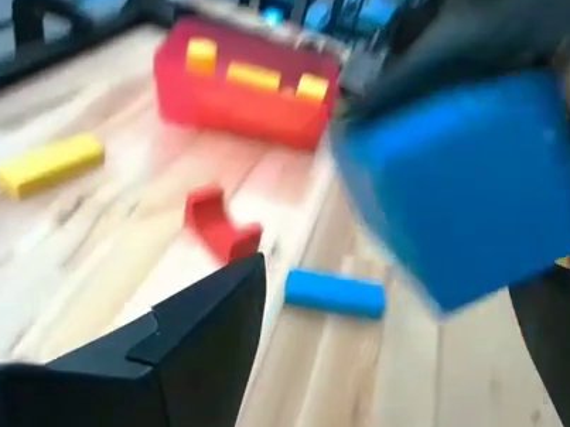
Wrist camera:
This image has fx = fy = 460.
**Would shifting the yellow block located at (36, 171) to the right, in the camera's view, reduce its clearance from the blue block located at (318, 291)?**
Yes

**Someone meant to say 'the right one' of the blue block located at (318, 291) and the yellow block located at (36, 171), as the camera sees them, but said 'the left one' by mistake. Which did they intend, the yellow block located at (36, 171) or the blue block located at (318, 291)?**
The blue block

